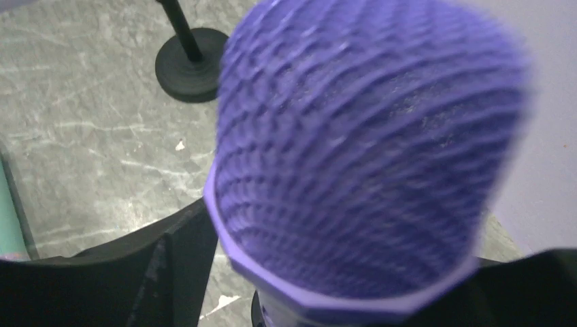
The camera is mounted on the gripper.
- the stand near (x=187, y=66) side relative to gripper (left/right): left
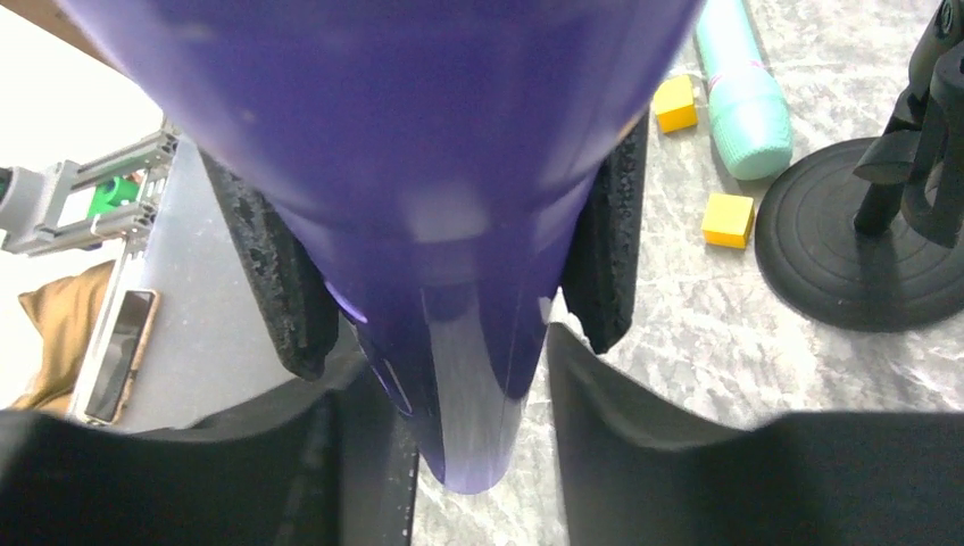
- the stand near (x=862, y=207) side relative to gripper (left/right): right
